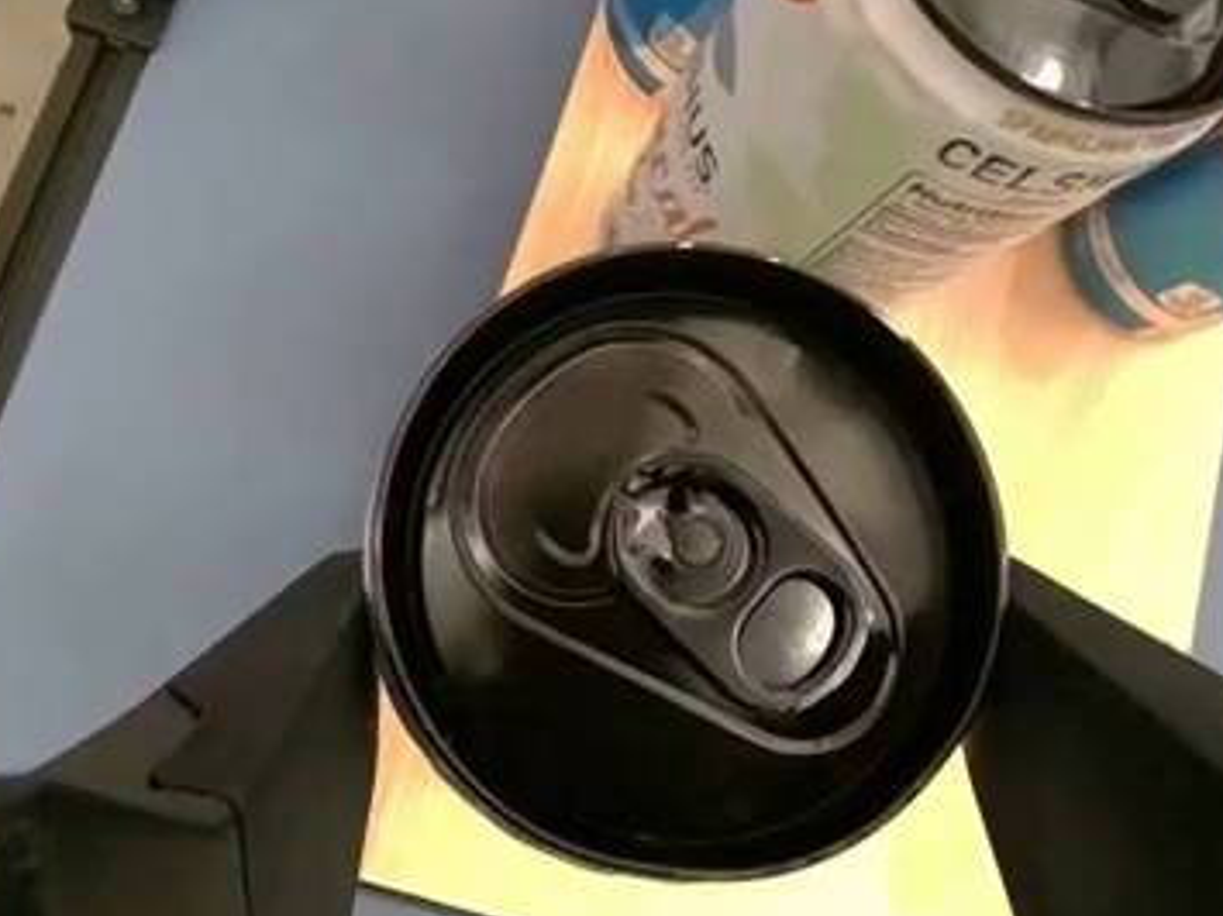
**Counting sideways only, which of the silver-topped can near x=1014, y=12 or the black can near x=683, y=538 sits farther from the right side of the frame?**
The black can

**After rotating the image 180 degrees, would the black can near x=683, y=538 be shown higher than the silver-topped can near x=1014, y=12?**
Yes

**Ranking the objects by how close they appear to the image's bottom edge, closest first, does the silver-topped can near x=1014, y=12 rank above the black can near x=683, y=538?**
No

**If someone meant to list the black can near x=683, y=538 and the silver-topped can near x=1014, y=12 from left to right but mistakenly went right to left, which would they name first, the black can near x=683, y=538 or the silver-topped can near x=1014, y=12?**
The silver-topped can

